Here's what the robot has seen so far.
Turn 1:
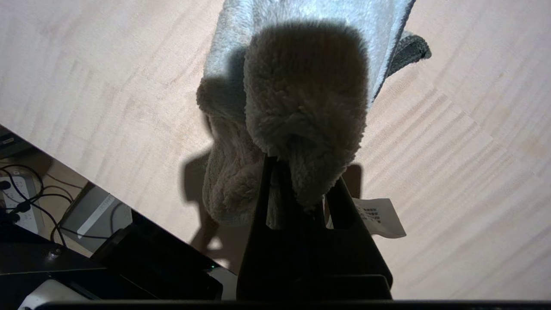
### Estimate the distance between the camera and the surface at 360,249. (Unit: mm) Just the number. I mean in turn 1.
77

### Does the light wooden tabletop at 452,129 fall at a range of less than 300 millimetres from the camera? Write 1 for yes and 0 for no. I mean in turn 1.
1

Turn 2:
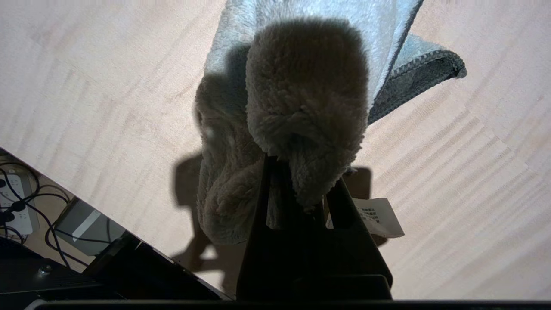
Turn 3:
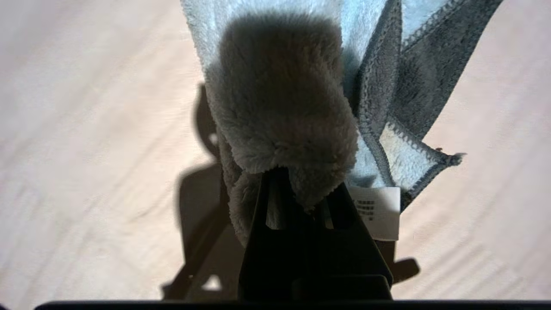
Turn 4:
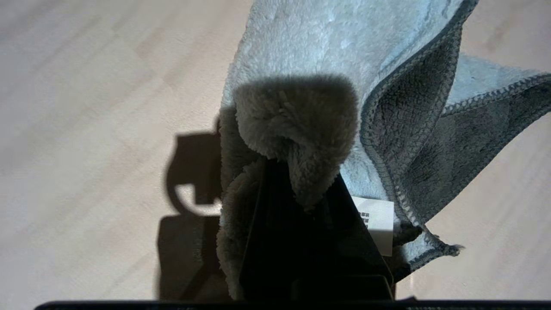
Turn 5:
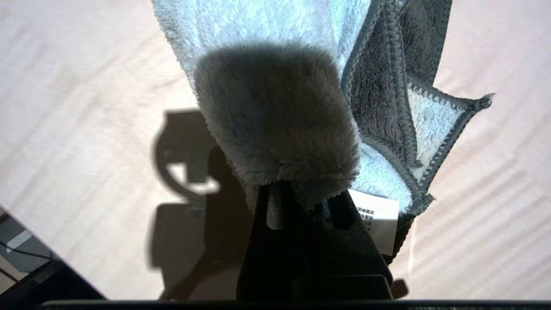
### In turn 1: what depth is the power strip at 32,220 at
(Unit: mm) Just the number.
995

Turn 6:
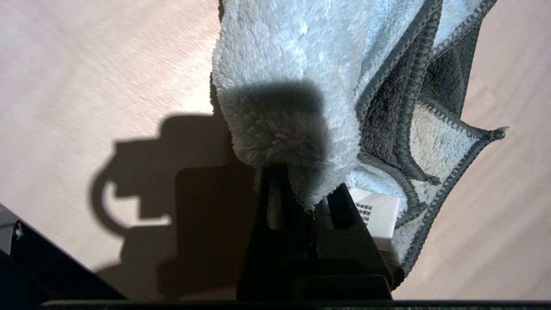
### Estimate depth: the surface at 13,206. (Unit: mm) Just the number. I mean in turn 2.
964

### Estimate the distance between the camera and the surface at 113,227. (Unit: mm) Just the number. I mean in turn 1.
791

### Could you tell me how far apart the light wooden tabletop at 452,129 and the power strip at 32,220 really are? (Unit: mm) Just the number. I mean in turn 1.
1313

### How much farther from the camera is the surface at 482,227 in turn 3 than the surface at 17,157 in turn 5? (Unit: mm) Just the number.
23

